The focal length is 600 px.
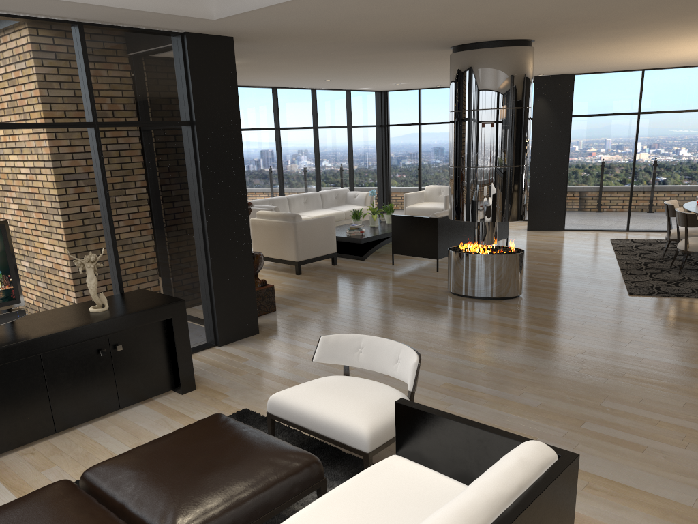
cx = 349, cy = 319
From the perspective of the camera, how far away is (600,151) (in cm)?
1073

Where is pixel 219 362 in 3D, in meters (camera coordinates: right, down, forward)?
(-1.15, 0.38, 5.33)

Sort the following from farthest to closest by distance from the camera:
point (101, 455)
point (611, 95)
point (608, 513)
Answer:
1. point (611, 95)
2. point (101, 455)
3. point (608, 513)

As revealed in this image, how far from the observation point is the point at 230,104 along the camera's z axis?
5.35 m

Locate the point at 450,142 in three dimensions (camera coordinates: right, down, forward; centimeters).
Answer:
(114, -198, 674)

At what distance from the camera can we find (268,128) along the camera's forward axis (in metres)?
10.7

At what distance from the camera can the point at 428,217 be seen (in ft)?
27.2

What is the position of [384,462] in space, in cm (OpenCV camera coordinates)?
(15, 62, 263)

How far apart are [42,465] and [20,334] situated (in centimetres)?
84

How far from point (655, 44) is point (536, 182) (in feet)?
13.8

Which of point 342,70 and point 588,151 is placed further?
point 588,151

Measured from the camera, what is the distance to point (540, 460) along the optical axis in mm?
2081

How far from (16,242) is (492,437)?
370 cm

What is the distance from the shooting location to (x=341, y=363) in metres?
3.83

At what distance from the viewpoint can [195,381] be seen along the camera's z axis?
16.2 feet

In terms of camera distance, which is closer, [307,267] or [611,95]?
[307,267]

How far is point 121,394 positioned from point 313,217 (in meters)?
6.82

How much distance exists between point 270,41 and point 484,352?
11.4 ft

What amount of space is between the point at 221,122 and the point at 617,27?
3783 mm

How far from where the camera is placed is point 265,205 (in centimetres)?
1019

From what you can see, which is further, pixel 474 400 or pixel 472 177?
pixel 472 177

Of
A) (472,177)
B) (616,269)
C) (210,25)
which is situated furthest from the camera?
(616,269)

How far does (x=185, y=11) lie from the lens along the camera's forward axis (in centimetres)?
430
